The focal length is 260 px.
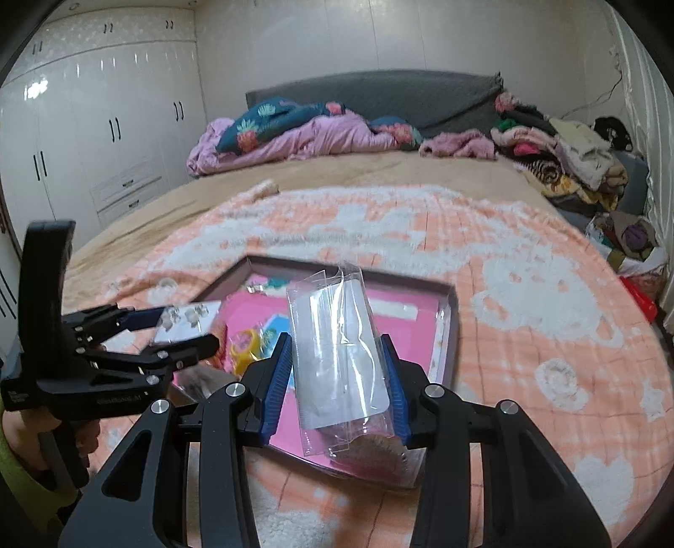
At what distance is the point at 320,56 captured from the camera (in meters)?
1.640

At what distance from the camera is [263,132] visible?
1.307m

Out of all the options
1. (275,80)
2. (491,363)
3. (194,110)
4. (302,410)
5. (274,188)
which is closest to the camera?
(302,410)

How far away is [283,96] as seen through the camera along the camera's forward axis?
6.019 ft

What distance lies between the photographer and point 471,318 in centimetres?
27.7

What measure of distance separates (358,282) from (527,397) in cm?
20.4

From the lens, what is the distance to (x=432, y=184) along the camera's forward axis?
0.764 m

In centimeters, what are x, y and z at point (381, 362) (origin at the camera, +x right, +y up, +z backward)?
(2.2, -4.1, -12.0)

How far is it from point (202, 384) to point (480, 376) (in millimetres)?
262

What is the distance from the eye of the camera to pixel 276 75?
1842 mm

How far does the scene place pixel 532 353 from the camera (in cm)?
21.5

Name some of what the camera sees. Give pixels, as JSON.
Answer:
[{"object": "upright clear plastic bag", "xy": [337, 337]}]

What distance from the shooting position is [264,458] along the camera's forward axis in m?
0.174

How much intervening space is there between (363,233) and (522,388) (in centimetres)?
37.9

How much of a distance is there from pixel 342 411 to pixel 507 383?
19.1cm

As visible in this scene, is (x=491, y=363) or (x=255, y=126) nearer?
(x=491, y=363)

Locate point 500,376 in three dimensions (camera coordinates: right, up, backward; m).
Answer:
(0.163, -0.098, -0.203)

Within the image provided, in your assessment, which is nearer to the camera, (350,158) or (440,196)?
(440,196)
